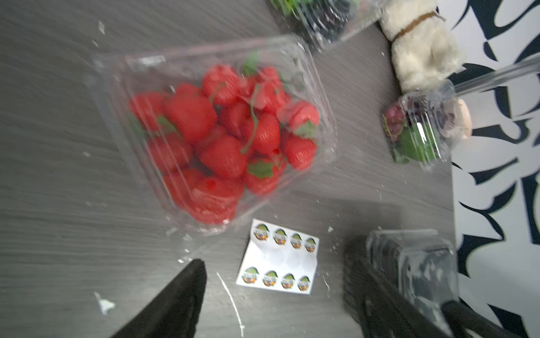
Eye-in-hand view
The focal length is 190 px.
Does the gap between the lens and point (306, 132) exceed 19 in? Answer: No
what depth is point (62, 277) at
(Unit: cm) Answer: Approx. 15.4 cm
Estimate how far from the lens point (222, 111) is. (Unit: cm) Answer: Approx. 18.7 cm
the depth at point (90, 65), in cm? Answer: Approx. 17.8 cm
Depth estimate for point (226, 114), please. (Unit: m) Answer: Approx. 0.186 m
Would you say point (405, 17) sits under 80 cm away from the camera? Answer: Yes
